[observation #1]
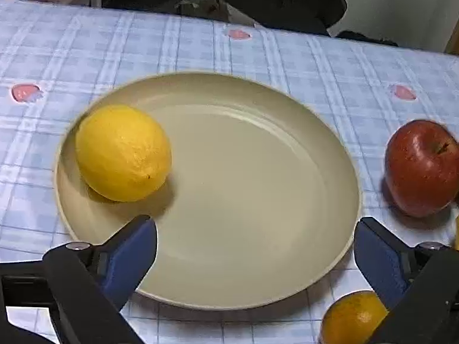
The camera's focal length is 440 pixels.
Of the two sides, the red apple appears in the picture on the right.
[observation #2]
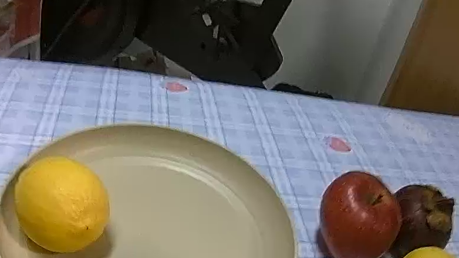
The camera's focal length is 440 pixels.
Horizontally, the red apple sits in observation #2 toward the right.
